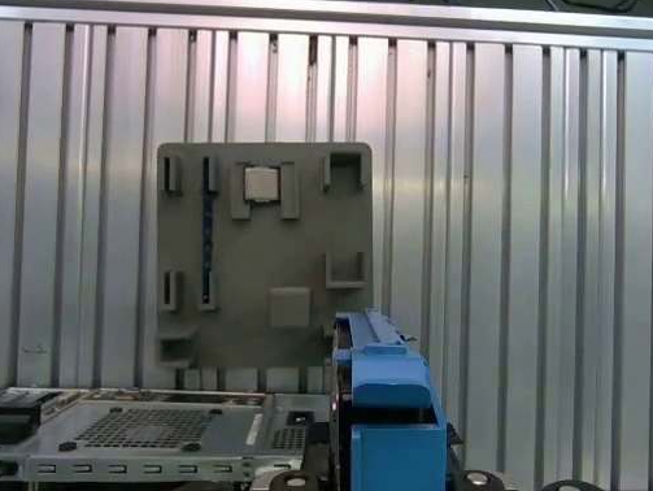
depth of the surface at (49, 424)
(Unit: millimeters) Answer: 389
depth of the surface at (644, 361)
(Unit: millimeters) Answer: 513
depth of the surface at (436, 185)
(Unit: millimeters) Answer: 515
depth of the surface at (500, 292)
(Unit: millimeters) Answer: 512
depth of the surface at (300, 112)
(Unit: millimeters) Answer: 516
